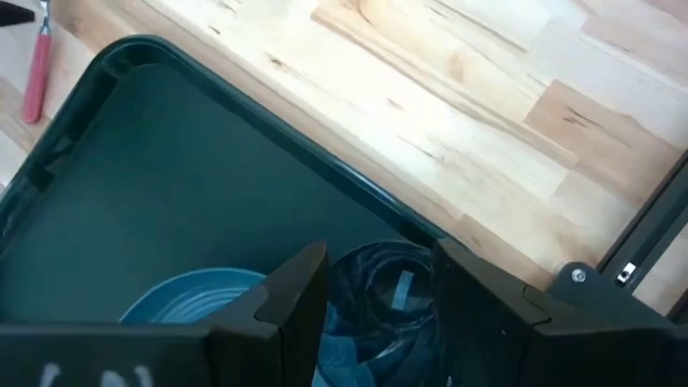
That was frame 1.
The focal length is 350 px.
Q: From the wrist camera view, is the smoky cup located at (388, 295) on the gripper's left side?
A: nope
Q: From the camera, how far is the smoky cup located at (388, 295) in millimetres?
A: 289 mm
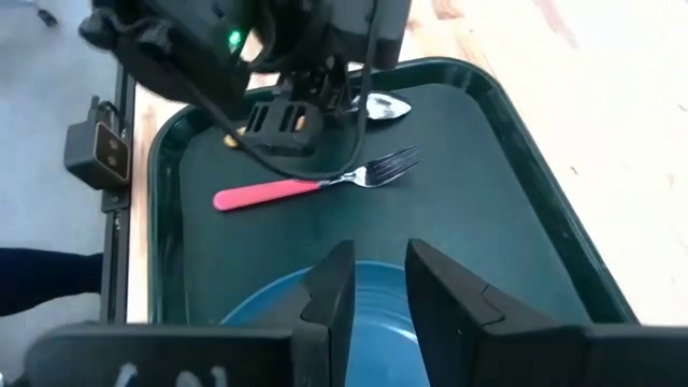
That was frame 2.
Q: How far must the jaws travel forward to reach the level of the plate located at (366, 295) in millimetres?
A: 131 mm
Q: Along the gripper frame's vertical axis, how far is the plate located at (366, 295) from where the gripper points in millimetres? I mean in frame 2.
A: 113 mm down
